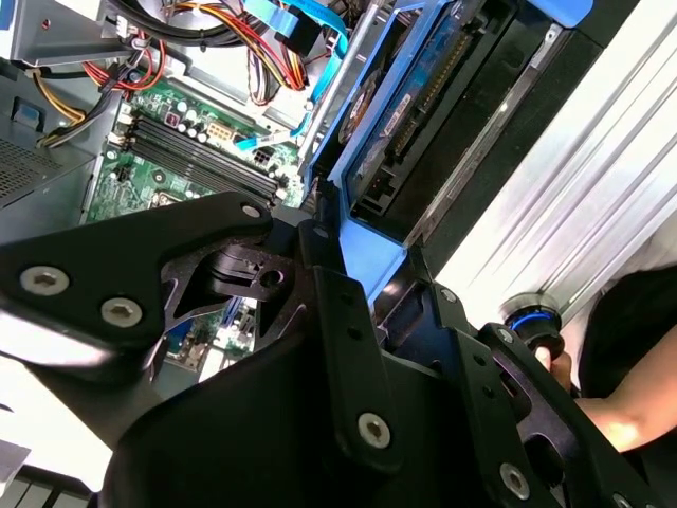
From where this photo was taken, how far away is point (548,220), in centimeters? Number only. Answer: 42.5
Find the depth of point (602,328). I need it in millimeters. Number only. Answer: 658
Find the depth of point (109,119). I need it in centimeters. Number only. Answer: 36.4
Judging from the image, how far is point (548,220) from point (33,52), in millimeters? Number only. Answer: 435
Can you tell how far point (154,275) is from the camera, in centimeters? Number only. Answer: 7.5
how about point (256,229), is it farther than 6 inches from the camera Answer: nope
